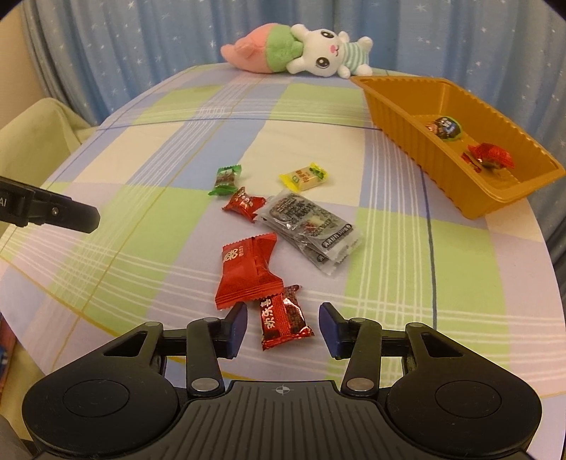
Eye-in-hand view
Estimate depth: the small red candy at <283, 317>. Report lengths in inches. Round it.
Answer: 7 inches
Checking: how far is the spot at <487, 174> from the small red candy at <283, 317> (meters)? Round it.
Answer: 0.32 meters
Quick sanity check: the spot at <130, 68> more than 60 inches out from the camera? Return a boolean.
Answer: False
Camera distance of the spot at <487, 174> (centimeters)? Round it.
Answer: 27 centimeters
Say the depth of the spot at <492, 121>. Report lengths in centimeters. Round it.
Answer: 27 centimeters
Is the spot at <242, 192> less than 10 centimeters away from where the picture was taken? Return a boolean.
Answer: False
